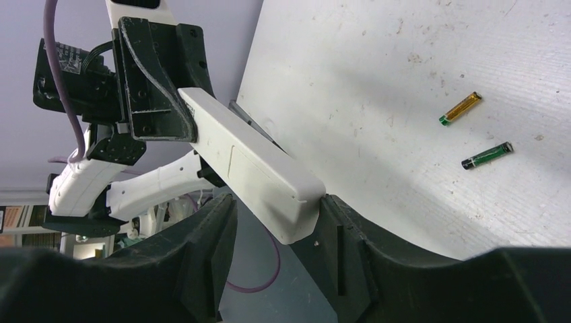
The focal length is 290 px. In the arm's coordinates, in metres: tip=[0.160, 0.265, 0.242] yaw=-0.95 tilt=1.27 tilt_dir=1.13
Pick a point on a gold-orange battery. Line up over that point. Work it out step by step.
Gold-orange battery: at (473, 99)
Where the gripper would land: (277, 196)
Error right in the picture ≈ -0.003 m
Error up in the picture ≈ 0.093 m
Picture right, in the arm's axes = (cos(yaw), sin(yaw)) = (cos(-0.95), sin(-0.95)) = (0.582, -0.813)
Picture up, in the arm's axes = (-sin(yaw), cos(yaw)) = (0.813, 0.582)
Move = error right × picture right + error up × picture up = -0.003 × (0.582, -0.813) + 0.093 × (0.813, 0.582) = (0.074, 0.057) m
Goal = tip + move = (0.160, 0.265) + (0.074, 0.057) = (0.234, 0.322) m
Distance to move = √(0.074² + 0.057²) = 0.093 m
Lined up before moving (within 0.02 m)? 0.093 ≥ 0.02, so no
